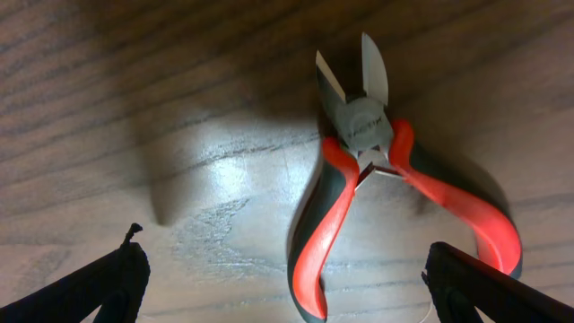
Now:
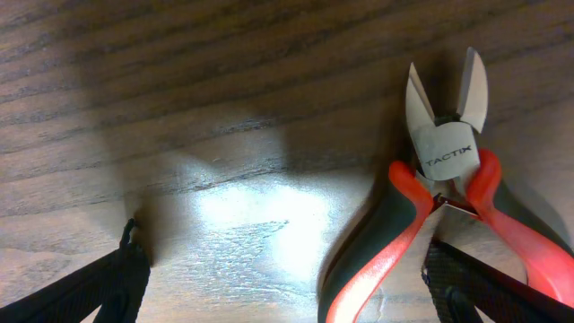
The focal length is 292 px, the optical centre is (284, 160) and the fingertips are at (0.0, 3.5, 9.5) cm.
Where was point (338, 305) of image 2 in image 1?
[299, 271]
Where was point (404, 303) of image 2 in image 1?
[368, 268]
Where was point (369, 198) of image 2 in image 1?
[314, 172]
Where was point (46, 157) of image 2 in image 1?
[35, 161]
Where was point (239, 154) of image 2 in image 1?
[195, 144]
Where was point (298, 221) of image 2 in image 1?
[257, 198]
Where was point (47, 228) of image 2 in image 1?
[47, 223]
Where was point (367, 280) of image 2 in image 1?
[318, 247]
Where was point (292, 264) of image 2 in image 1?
[260, 238]
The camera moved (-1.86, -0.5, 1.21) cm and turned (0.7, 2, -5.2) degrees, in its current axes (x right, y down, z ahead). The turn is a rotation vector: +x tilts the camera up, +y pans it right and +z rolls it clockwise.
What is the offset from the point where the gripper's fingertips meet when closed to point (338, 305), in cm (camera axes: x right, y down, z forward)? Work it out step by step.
Same point in image 1: (299, 271)
Lens distortion: small
With the camera's turn undone = (299, 271) rotated by (-0.7, -2, 5.2) degrees = (279, 275)
Parallax in x = 279 - 338 = -59 px
Pixels from centre = 279 - 284 = -5 px
Depth = (focal length × move right - pixels from centre × move ahead) / parallax = (292 × (-1.86) - (-5) × 1.21) / (-59) = (-543.12 - (-6.05)) / (-59) = -537.07 / (-59) = 9.1 cm
Right of the camera = (x - centre x) × depth / focal length = (338 - 284) × 9.1 / 292 = 1.7 cm
Down from the camera = (y - centre y) × depth / focal length = (305 - 160) × 9.1 / 292 = 4.5 cm
From the fingertips = (right, down, depth) - fingertips = (1.7, 4.5, 9.1) - (0.0, 3.5, 9.5) = (1.7, 1.0, -0.4) cm
If I closed now, would that point be between the fingertips? yes
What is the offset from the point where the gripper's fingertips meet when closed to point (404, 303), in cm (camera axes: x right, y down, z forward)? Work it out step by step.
Same point in image 1: (368, 268)
Lens distortion: small
With the camera's turn undone = (368, 268) rotated by (-0.7, -2, 5.2) degrees = (347, 278)
Parallax in x = 347 - 404 = -57 px
Pixels from centre = 347 - 284 = 63 px
Depth = (focal length × move right - pixels from centre × move ahead) / parallax = (292 × (-1.86) - 63 × 1.21) / (-57) = (-543.12 - 76.23) / (-57) = -619.35 / (-57) = 10.9 cm
Right of the camera = (x - centre x) × depth / focal length = (404 - 284) × 10.9 / 292 = 4.5 cm
Down from the camera = (y - centre y) × depth / focal length = (303 - 160) × 10.9 / 292 = 5.3 cm
From the fingertips = (right, down, depth) - fingertips = (4.5, 5.3, 10.9) - (0.0, 3.5, 9.5) = (4.5, 1.8, 1.4) cm
If I closed now, would that point be between the fingertips? no
